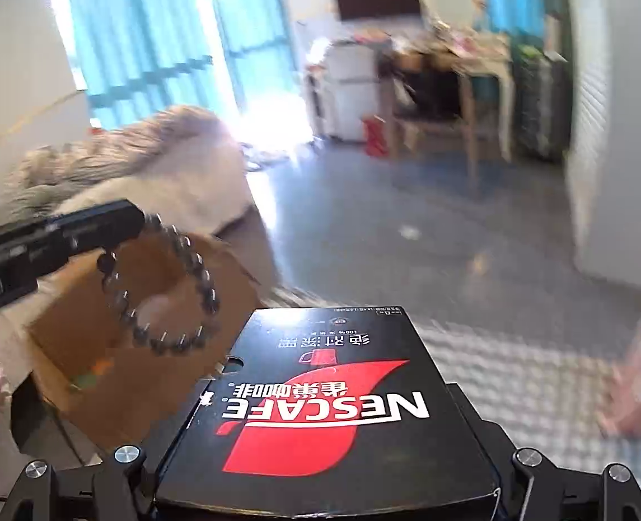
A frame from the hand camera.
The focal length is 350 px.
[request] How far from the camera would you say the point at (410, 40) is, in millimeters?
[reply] About 1972 mm
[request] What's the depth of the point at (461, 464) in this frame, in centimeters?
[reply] About 6.4 cm
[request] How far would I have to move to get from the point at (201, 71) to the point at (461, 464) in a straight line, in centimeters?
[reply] About 389.5 cm
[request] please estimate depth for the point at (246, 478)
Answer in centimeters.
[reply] About 6.4 cm
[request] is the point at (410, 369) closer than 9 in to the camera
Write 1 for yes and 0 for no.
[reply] 1
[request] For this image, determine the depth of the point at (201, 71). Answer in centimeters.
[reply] About 310.4 cm
